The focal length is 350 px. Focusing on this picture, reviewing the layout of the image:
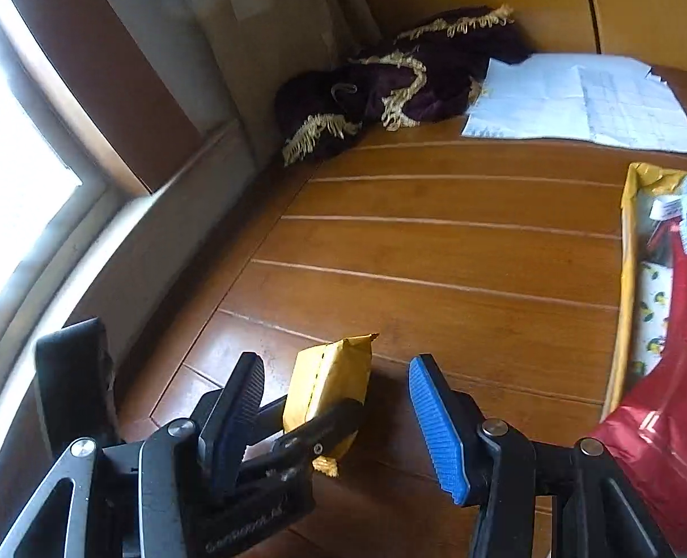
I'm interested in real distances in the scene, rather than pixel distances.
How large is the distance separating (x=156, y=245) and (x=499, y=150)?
39.2 cm

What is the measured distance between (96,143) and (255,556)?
445 millimetres

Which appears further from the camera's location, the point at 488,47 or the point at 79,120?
the point at 488,47

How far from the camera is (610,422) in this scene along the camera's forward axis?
3.95 inches

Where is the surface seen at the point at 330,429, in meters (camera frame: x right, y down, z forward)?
(-0.006, 0.074, 0.161)

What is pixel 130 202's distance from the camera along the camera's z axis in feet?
1.301

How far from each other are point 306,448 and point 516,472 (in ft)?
0.345

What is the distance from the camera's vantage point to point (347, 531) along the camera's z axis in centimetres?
16.0

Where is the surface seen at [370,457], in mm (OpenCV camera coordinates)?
(17, 105, 186)

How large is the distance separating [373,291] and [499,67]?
411mm

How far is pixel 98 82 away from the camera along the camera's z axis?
0.271 m

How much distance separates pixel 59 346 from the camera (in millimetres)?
93

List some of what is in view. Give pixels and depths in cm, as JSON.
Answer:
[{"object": "packet", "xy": [330, 384], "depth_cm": 17.8}]

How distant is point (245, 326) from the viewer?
296 millimetres

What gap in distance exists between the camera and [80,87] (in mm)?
256

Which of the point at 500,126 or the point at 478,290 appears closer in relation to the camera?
the point at 478,290

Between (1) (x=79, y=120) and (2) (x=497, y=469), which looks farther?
(1) (x=79, y=120)

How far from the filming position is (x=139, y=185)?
35.7cm
